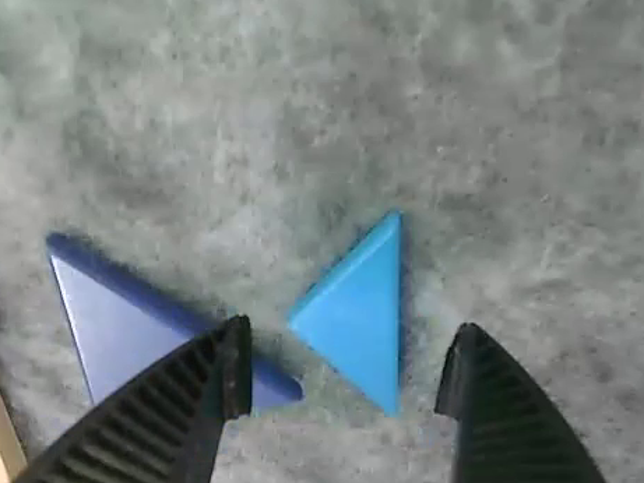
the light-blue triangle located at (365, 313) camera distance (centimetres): 14.0
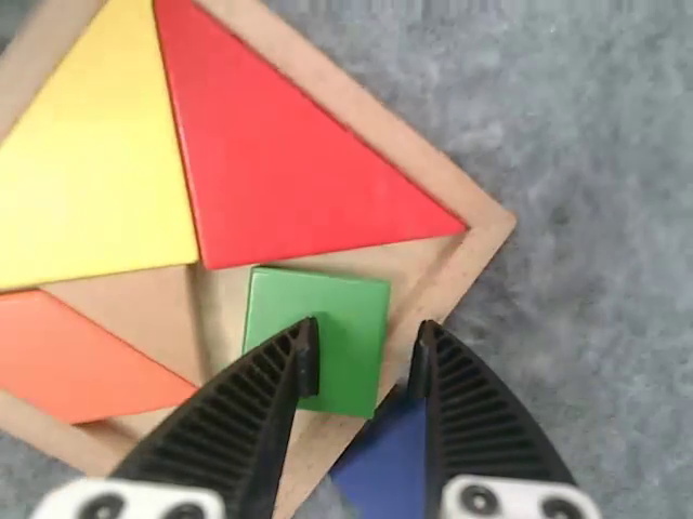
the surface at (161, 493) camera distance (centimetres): 7.3
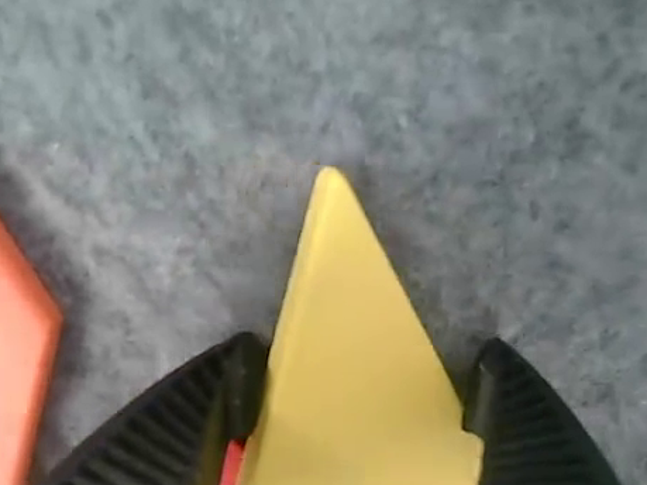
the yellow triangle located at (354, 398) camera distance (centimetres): 11.5
